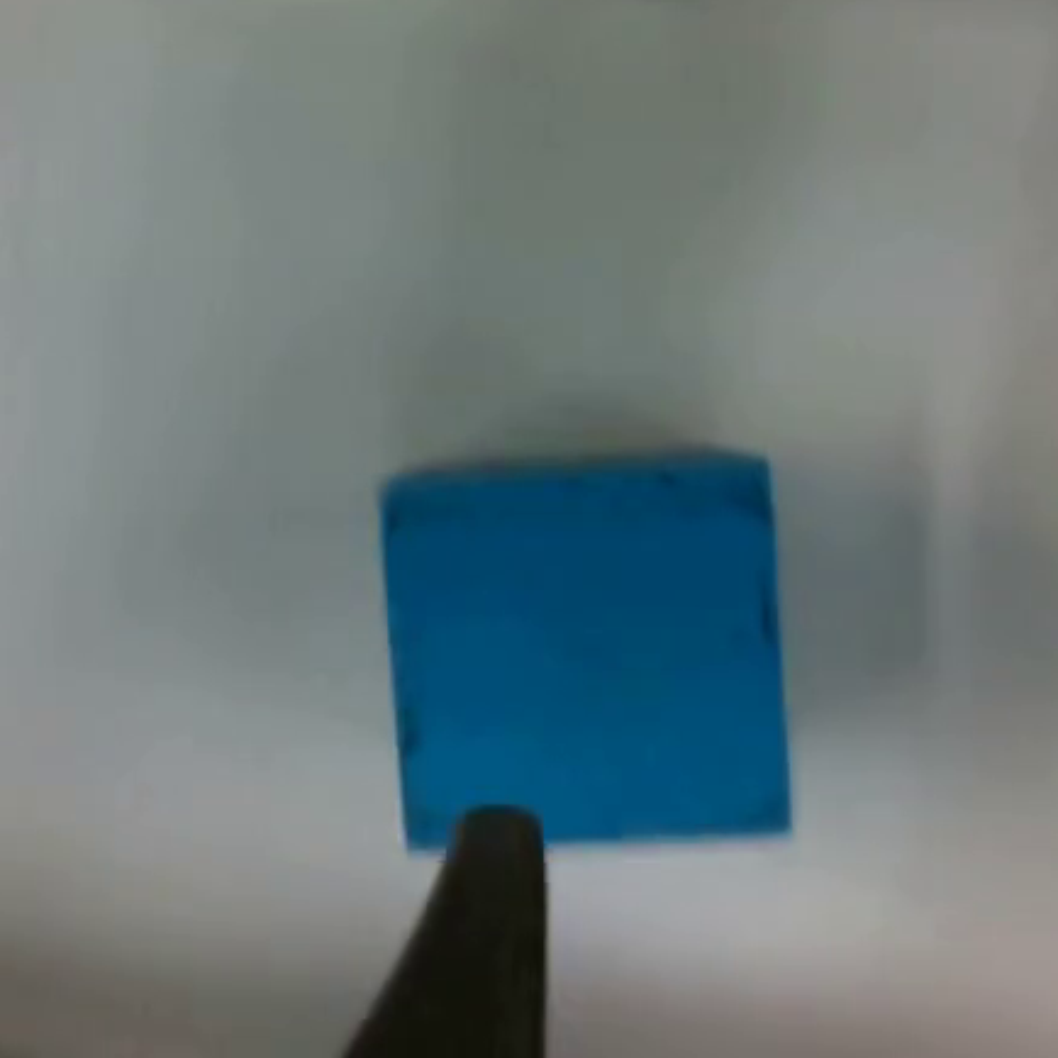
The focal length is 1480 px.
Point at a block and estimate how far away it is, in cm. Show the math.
Location: (581, 649)
Endpoints: (390, 665), (777, 641)
Apparent size = sqrt((777 - 390)**2 + (665 - 641)**2) = 388 px
True size ~ 5.1 cm
Depth = focal length * true size / apparent size = 1480 * 5.1 / 388 = 19.5 cm
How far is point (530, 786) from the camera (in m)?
0.196
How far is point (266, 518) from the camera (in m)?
0.248
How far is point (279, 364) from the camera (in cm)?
24.9
